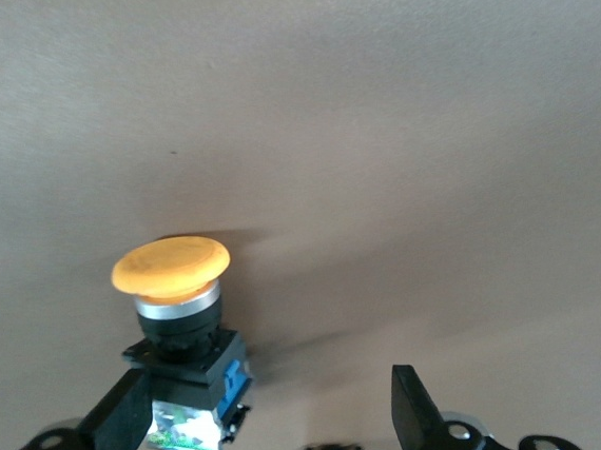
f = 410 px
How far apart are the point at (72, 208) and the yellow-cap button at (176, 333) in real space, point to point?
Approx. 6 centimetres.
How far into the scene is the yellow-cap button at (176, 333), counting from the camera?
Approx. 14 centimetres.
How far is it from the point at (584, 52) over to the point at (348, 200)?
Approx. 10 centimetres.
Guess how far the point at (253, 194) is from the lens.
Approx. 15 centimetres.
